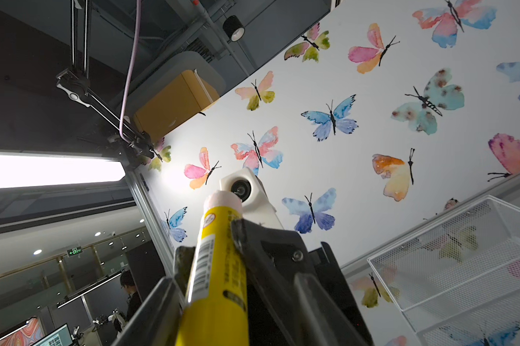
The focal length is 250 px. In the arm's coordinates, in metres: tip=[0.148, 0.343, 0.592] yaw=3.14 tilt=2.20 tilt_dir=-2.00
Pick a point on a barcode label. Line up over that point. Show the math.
Barcode label: pixel (205, 256)
Spot straight below the gripper: (231, 291)
Offset right in the image ≈ -0.005 m
Offset up in the image ≈ 0.010 m
Image right, in the arm's axes = (cos(yaw), sin(yaw)) = (cos(3.14), sin(3.14)) = (-1.000, 0.002)
Image up, in the arm's axes = (-sin(yaw), cos(yaw)) = (-0.002, -1.000)
Move = offset right × image right + offset up × image up = -0.005 × (-1.000, 0.002) + 0.010 × (-0.002, -1.000) = (0.005, -0.010) m
Target = tip + move = (0.148, 0.343) + (0.005, -0.010) = (0.153, 0.333) m
Distance to move = √(0.005² + (-0.010)²) = 0.011 m
Lined up before moving (within 0.02 m)? 0.011 < 0.02, so yes
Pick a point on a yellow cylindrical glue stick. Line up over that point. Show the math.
Yellow cylindrical glue stick: pixel (212, 337)
Spot straight below the gripper: (231, 291)
Offset right in the image ≈ -0.010 m
Offset up in the image ≈ -0.017 m
Image right, in the arm's axes = (cos(yaw), sin(yaw)) = (cos(3.14), sin(3.14)) = (-1.000, 0.002)
Image up, in the arm's axes = (-sin(yaw), cos(yaw)) = (-0.002, -1.000)
Move = offset right × image right + offset up × image up = -0.010 × (-1.000, 0.002) + (-0.017) × (-0.002, -1.000) = (0.010, 0.017) m
Target = tip + move = (0.148, 0.343) + (0.010, 0.017) = (0.158, 0.360) m
Distance to move = √(0.010² + 0.017²) = 0.01972 m
Lined up before moving (within 0.02 m)? 0.01972 < 0.02, so yes
